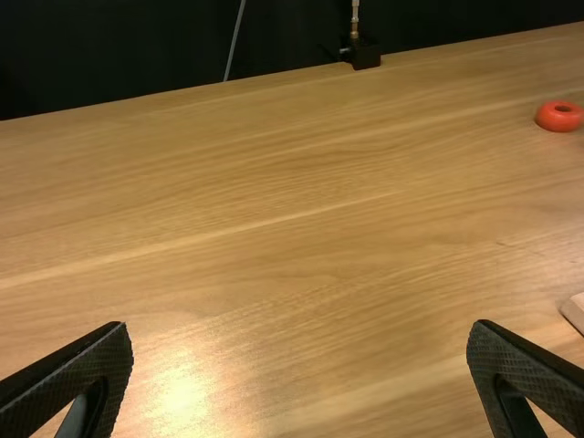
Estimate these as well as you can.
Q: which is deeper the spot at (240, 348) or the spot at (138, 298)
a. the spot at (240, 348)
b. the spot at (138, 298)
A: b. the spot at (138, 298)
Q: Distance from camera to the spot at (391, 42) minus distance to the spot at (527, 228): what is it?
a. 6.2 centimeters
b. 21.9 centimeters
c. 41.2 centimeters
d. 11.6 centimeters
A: c. 41.2 centimeters
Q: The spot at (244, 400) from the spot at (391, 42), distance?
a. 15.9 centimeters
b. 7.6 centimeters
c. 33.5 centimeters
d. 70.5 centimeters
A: d. 70.5 centimeters
